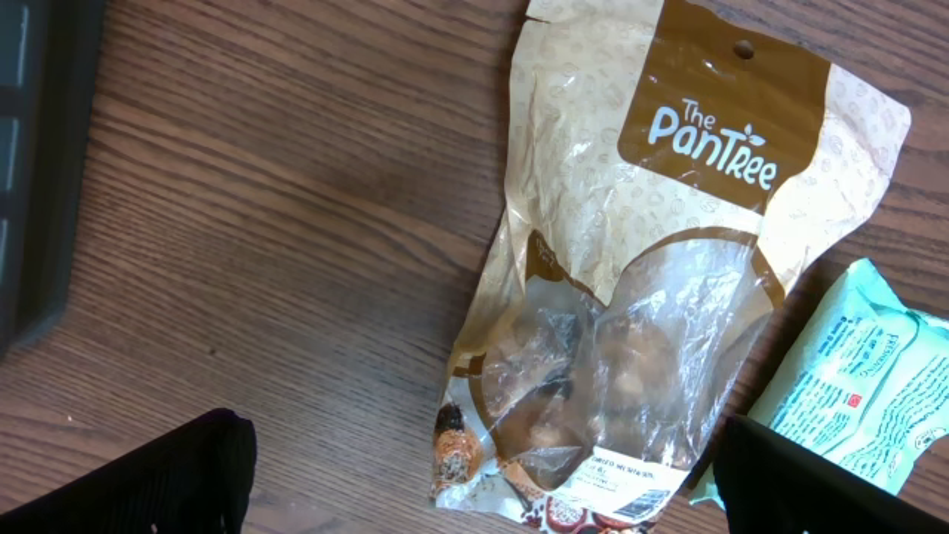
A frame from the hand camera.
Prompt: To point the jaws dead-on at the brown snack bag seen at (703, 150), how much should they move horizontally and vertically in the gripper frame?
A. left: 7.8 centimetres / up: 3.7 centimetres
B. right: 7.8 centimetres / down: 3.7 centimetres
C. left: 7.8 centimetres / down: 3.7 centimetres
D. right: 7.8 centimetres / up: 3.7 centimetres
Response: D

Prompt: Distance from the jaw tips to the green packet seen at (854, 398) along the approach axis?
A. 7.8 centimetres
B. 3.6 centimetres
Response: A

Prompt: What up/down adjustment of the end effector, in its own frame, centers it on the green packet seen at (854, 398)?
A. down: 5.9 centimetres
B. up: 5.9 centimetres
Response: A

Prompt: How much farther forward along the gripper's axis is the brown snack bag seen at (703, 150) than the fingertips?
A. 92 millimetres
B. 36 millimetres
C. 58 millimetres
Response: A

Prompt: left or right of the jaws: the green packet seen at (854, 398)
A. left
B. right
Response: B

